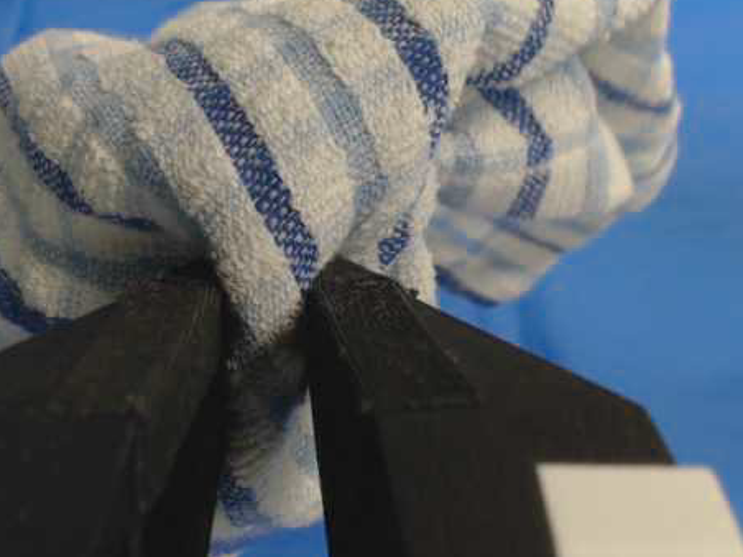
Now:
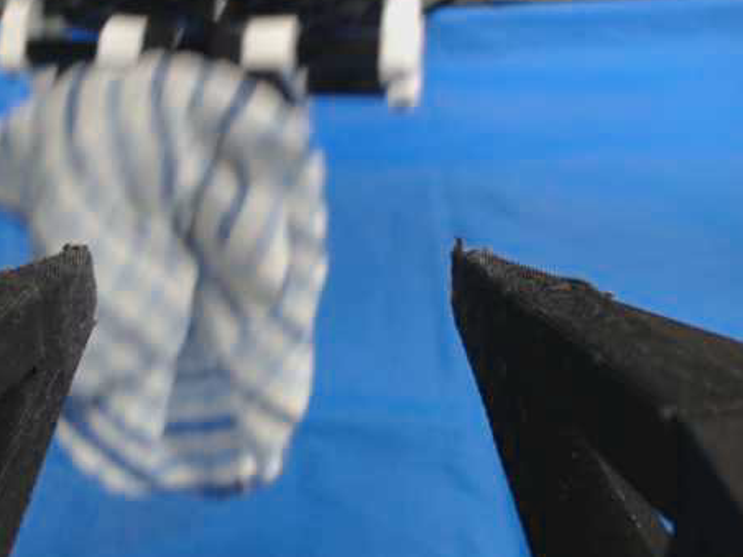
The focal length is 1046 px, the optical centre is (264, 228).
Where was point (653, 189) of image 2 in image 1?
[714, 132]
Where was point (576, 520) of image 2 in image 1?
on the gripper
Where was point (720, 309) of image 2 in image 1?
out of view
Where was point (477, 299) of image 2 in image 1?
on the gripper
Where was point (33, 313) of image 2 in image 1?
on the gripper
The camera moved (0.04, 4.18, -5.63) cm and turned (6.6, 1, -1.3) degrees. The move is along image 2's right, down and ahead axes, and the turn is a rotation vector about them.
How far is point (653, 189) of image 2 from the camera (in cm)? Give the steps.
In image 1: (714, 132)
Lens distortion: small
Without the rotation = (714, 132) rotated by (-6.6, -1, 1.3) degrees = (692, 263)
Parallax in y = 263 - 189 = 74 px
Pixels from centre = 263 - 228 = 35 px
Depth = (focal length * move down - pixels from centre * move ahead) / parallax = (1046 * 4.18 - 35 * (-5.63)) / 74 = (4372.28 - (-197.05)) / 74 = 4569.33 / 74 = 61.7 cm
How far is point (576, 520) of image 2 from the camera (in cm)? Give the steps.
In image 1: it moves with the camera, so can't triangulate
Depth ~ 12.6 cm
